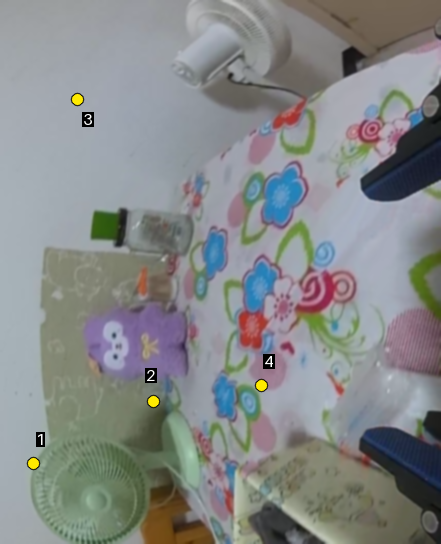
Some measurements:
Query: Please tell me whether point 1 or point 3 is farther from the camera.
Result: point 3
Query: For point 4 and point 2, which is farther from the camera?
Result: point 2
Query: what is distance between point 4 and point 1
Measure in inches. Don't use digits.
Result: twenty-three inches
